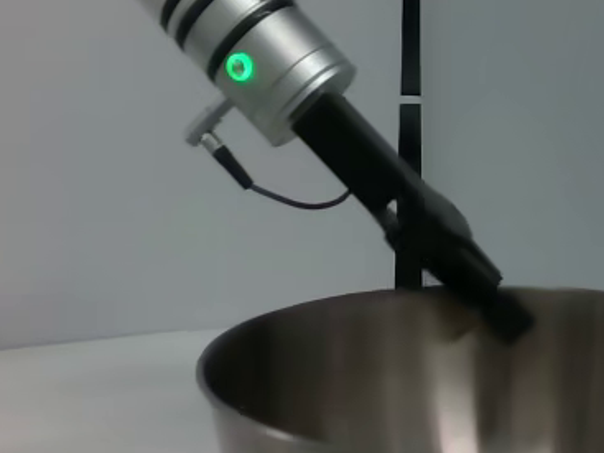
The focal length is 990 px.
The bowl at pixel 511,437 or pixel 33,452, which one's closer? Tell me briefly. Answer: The bowl at pixel 511,437 is the nearer one.
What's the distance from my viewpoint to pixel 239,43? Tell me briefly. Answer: Somewhere near 19.3 inches.
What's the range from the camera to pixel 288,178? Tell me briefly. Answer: Pixel 288,178 sits about 36.1 inches away.
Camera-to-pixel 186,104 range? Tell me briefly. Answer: I'd estimate 33.9 inches.
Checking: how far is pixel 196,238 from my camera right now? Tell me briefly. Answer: Estimated at 34.8 inches.
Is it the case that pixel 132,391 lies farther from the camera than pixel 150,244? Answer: no
